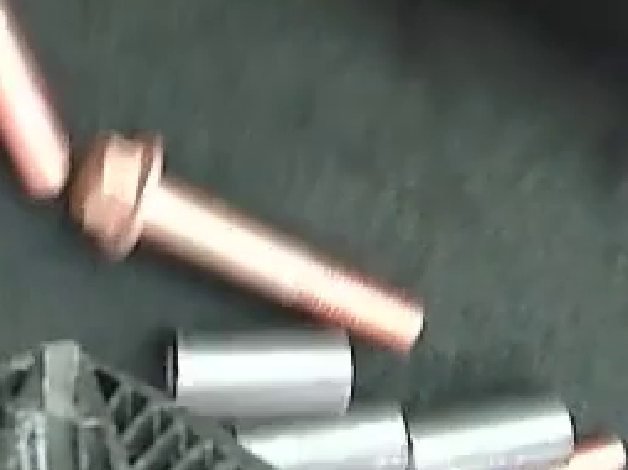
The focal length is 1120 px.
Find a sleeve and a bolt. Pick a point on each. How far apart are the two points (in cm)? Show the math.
Sleeve: at (260, 374), depth ≈ 19.9 cm
Bolt: at (243, 251), depth ≈ 19.0 cm
Difference in the image plane ≈ 2.2 cm
Depth difference = 19.9 − 19.0 = 0.9 cm
Straight-line distance = √(difference in the image plane² + depth difference²) = √(2.2² + 0.9²) = 2.4 cm
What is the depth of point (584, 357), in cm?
20.3
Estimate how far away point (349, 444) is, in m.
0.207
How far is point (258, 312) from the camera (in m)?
0.196
